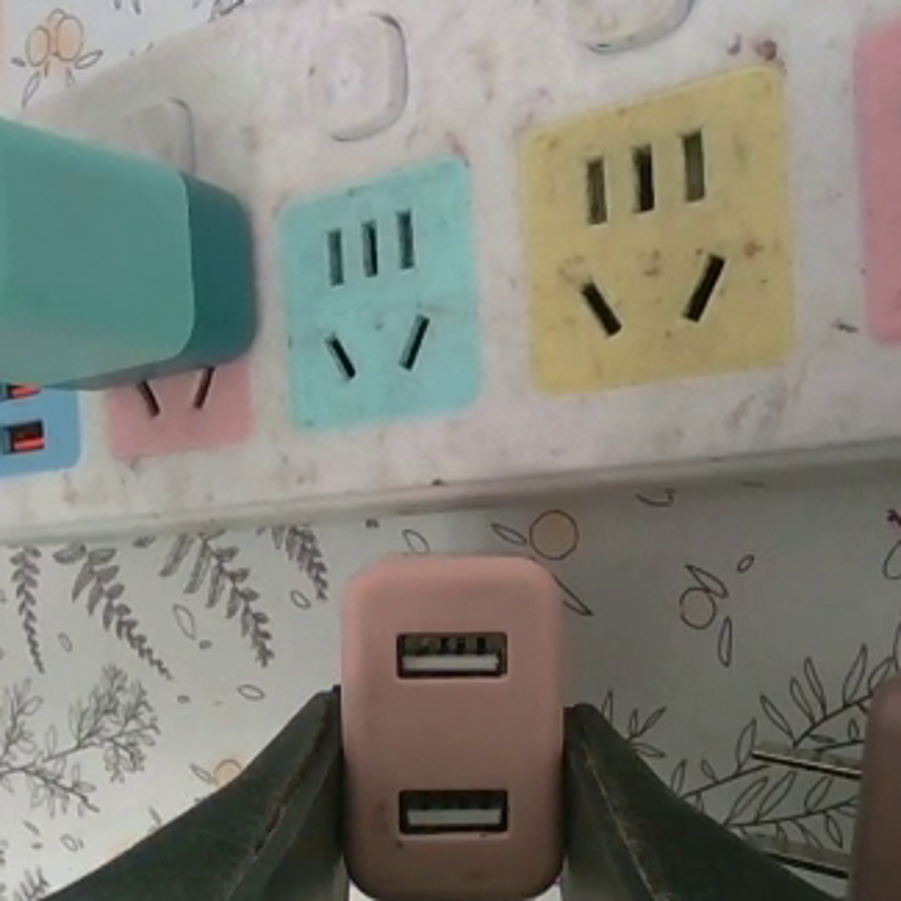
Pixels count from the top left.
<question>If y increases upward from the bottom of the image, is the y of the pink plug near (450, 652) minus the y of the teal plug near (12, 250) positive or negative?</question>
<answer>negative</answer>
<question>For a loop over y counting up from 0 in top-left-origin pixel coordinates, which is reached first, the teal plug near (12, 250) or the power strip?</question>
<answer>the power strip</answer>
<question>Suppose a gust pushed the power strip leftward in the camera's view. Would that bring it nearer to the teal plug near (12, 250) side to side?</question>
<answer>yes</answer>
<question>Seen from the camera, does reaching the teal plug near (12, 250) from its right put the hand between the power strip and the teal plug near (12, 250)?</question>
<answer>yes</answer>
